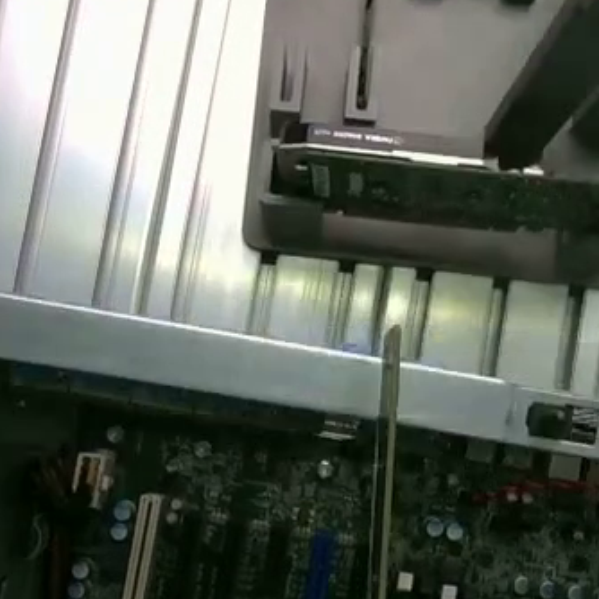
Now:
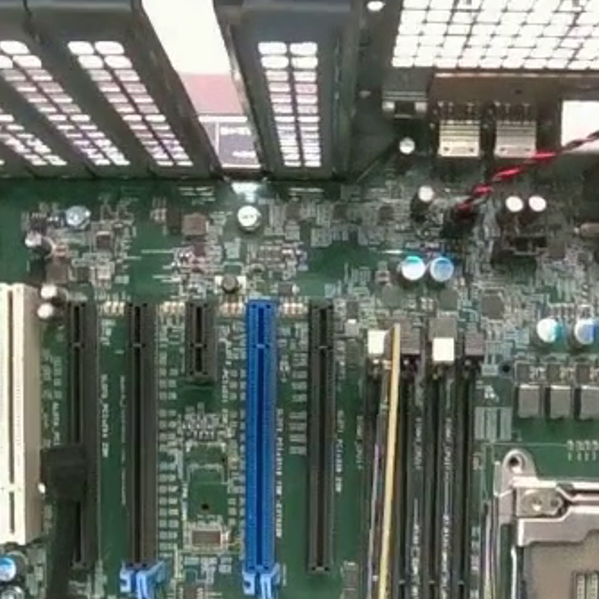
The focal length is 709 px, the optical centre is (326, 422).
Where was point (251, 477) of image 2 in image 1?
out of view
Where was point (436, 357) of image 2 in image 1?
[443, 597]
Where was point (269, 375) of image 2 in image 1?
[323, 585]
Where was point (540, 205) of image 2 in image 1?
[529, 499]
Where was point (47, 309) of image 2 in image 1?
[173, 516]
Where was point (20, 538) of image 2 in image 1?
out of view
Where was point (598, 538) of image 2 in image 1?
out of view
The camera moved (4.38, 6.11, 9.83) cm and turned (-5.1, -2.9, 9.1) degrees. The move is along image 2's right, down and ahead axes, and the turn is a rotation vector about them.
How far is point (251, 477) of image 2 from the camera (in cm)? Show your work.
Match in image 1: out of view, so can't triangulate
Estimated depth ≈ 23.5 cm
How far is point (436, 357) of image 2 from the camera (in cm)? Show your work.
Match in image 1: (443, 597)
Lens distortion: small
Corrected for the turn = (443, 597) rotated by (5.1, 2.9, -9.1) degrees = (499, 510)
Disparity in y = 510 - 357 = 153 px
Pixels from centre = 510 - 422 = 88 px
Depth = (focal length · move down - pixels from centre · move ahead) / disparity = (709 · 6.11 - 88 · 9.83) / 153 = (4331.99 - 865.04) / 153 = 3466.95 / 153 = 22.7 cm
